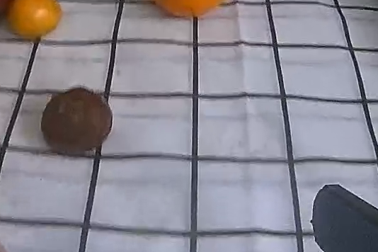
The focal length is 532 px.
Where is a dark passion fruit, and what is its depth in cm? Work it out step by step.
Pixel: (77, 120)
Opposite edges: (40, 121), (112, 121)
Size in the image = 112 - 40 = 72 px
Physical size ≈ 3.5 cm
Distance from the camera = focal length × physical size / size in the image = 532 × 3.5 / 72 = 25.9 cm
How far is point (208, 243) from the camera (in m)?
0.22
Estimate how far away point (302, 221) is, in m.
0.22
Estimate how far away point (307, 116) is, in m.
0.27
